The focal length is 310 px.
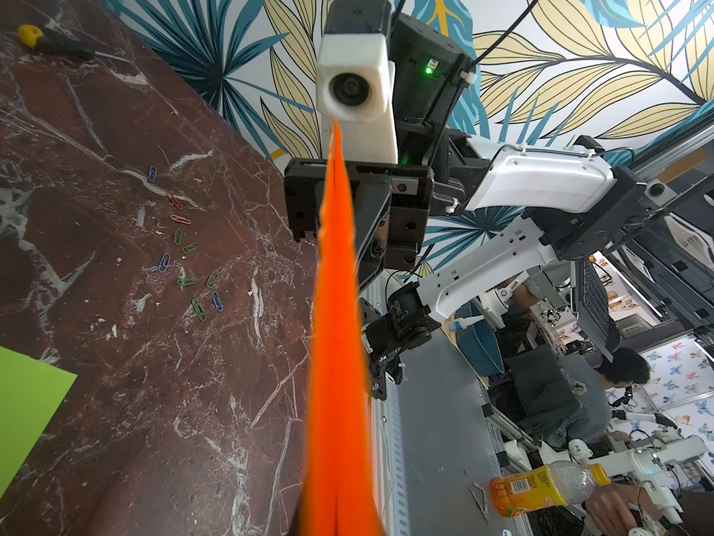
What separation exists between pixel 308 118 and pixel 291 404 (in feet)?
1.79

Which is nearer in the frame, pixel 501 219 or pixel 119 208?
pixel 119 208

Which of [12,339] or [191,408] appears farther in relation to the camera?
[191,408]

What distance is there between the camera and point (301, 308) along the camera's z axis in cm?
52.0

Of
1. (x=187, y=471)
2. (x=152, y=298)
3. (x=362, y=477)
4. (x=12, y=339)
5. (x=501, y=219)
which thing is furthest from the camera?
(x=501, y=219)

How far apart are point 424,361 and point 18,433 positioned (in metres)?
0.69

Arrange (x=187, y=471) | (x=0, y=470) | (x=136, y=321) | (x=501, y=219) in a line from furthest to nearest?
(x=501, y=219)
(x=136, y=321)
(x=187, y=471)
(x=0, y=470)

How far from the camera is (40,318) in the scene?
0.798 ft

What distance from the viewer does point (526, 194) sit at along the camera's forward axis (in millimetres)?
359

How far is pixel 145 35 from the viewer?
22.95 inches

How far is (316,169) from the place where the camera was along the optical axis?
8.25 inches

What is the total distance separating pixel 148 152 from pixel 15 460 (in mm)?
368

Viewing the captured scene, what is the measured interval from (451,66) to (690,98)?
0.74m

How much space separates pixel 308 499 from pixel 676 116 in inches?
37.55

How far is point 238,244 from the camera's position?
47.6 cm

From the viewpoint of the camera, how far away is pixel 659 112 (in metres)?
0.67

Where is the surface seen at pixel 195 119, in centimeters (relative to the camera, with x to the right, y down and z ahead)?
(-30.3, -26.0, 55.6)

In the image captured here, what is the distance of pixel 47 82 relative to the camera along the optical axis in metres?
0.35

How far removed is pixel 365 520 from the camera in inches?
2.47

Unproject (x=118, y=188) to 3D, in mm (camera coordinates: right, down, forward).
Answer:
(-294, -92, 361)

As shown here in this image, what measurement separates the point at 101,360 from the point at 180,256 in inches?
5.92

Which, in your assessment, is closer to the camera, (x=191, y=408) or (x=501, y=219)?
(x=191, y=408)

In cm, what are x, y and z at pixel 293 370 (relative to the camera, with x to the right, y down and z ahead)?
(-9.0, 13.5, 43.7)
